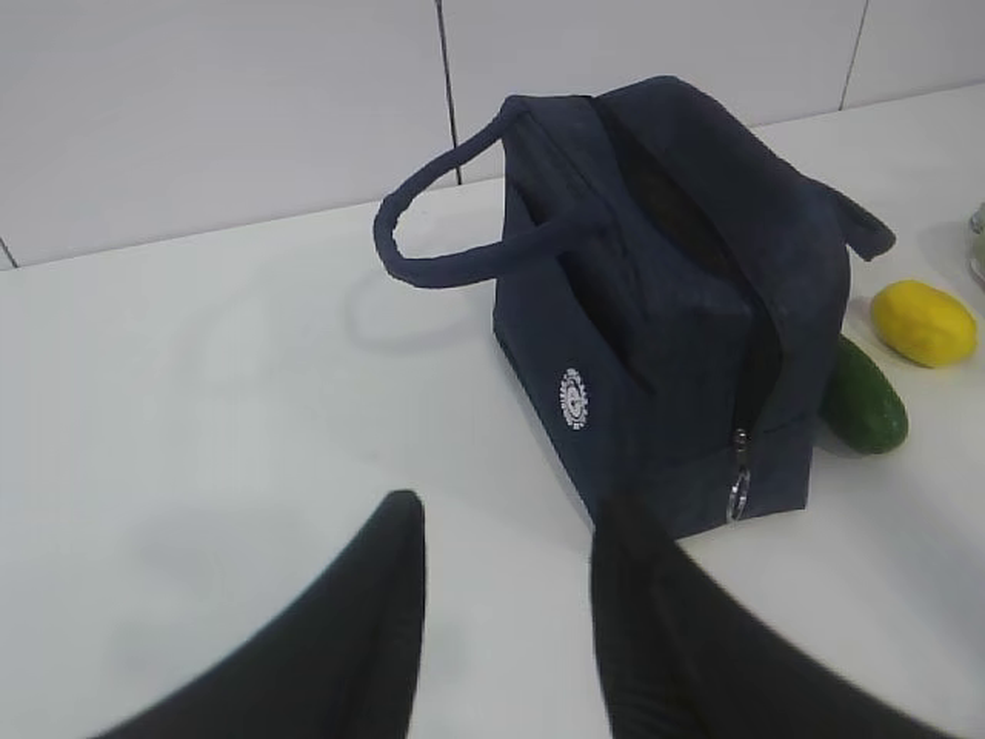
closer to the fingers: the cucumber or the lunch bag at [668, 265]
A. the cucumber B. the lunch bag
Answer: B
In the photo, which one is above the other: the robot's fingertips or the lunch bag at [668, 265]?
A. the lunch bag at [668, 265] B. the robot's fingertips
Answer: A
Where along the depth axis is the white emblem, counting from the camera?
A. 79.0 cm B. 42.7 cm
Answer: B
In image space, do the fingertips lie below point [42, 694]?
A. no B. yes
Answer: A
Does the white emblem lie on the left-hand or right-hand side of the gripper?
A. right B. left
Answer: A
